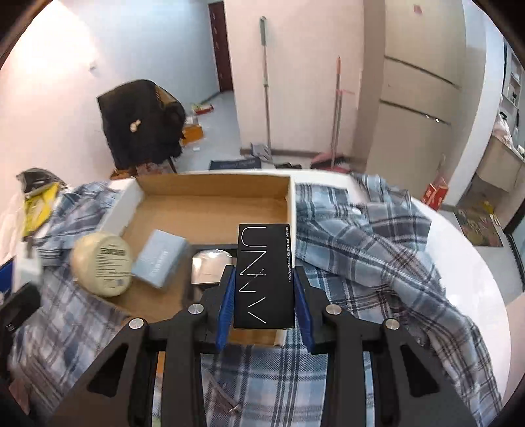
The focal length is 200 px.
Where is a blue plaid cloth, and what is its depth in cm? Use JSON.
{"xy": [371, 250], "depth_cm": 17.7}
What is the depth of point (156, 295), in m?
0.185
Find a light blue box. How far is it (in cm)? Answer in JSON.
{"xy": [161, 259], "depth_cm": 19.3}
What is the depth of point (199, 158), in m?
1.767
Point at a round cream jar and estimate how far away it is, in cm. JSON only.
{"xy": [102, 264], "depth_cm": 14.9}
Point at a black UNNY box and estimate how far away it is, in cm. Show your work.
Location: (265, 276)
Endpoints: (235, 276), (293, 276)
Apparent size = 293 - 235 = 58 px
True size ~ 3.3 cm
Distance from the camera = focal length * true size / apparent size = 200 * 3.3 / 58 = 11.4 cm
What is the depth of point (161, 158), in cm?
132.8
